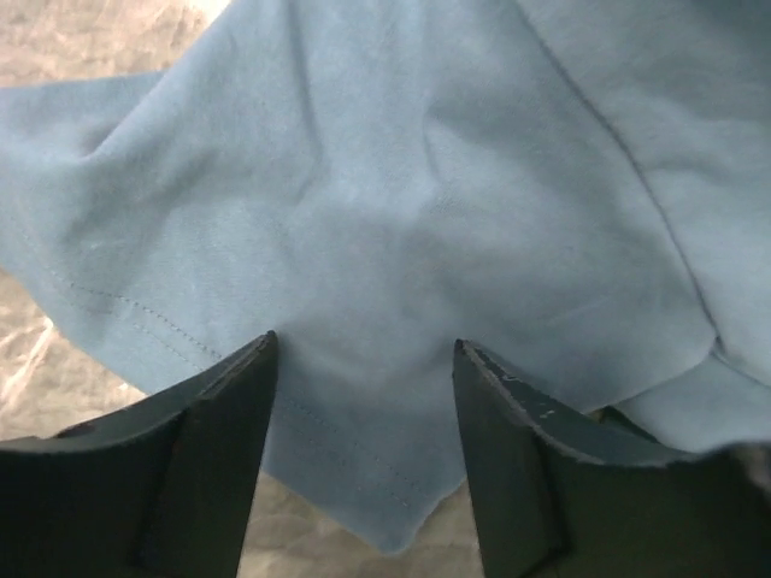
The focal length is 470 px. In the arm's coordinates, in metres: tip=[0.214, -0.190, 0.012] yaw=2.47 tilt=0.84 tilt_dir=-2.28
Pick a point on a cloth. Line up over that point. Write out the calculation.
Cloth: pixel (378, 181)
Spot straight below the gripper: (365, 348)
Gap right in the image ≈ 0.004 m
Gap up in the image ≈ 0.050 m
Image right, in the arm's axes = (cos(yaw), sin(yaw)) = (cos(2.47), sin(2.47)) = (-0.783, 0.622)
Image up, in the arm's axes = (-sin(yaw), cos(yaw)) = (-0.622, -0.783)
Move = gap right * image right + gap up * image up = 0.004 * (-0.783, 0.622) + 0.050 * (-0.622, -0.783) = (-0.034, -0.037) m
Target = tip + move = (0.214, -0.190) + (-0.034, -0.037) = (0.180, -0.227) m
Distance to move = sqrt((-0.034)^2 + (-0.037)^2) = 0.050 m
Lined up already (within 0.02 m)? 0.050 >= 0.02, so no
